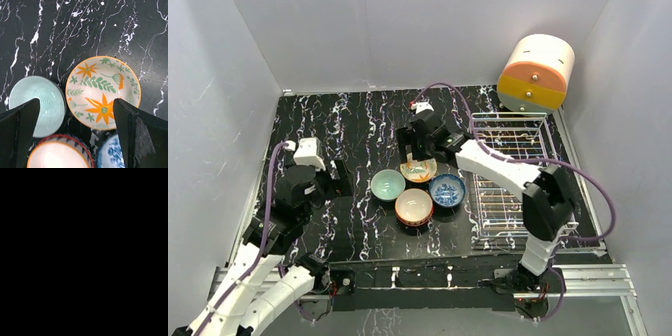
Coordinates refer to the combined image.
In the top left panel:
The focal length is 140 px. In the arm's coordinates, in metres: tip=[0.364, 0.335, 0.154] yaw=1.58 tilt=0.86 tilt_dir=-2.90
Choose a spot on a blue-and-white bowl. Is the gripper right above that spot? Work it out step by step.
Blue-and-white bowl: at (111, 154)
Where the gripper would land: (94, 90)
Gap right in the image ~ 0.036 m
Gap up in the image ~ -0.101 m
Image right, in the arm's axes = (cos(yaw), sin(yaw)) = (cos(1.58), sin(1.58)) = (-0.009, 1.000)
Image up, in the arm's axes = (-sin(yaw), cos(yaw)) = (-1.000, -0.009)
Move = gap right * image right + gap up * image up = 0.036 * (-0.009, 1.000) + (-0.101) * (-1.000, -0.009) = (0.101, 0.037) m
Target = tip + move = (0.364, 0.335) + (0.101, 0.037) = (0.465, 0.372) m
Length of the move = sqrt(0.101**2 + 0.037**2) = 0.108 m
Lined up (within 0.02 m)? 0.108 >= 0.02, so no
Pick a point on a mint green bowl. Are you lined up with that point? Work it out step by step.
Mint green bowl: at (47, 112)
Where the gripper would land: (94, 90)
Gap right in the image ~ -0.092 m
Gap up in the image ~ -0.043 m
Image right, in the arm's axes = (cos(yaw), sin(yaw)) = (cos(1.58), sin(1.58)) = (-0.009, 1.000)
Image up, in the arm's axes = (-sin(yaw), cos(yaw)) = (-1.000, -0.009)
Move = gap right * image right + gap up * image up = -0.092 * (-0.009, 1.000) + (-0.043) * (-1.000, -0.009) = (0.044, -0.092) m
Target = tip + move = (0.364, 0.335) + (0.044, -0.092) = (0.408, 0.243) m
Length of the move = sqrt(0.044**2 + (-0.092)**2) = 0.102 m
Lined up (within 0.02 m)? 0.102 >= 0.02, so no
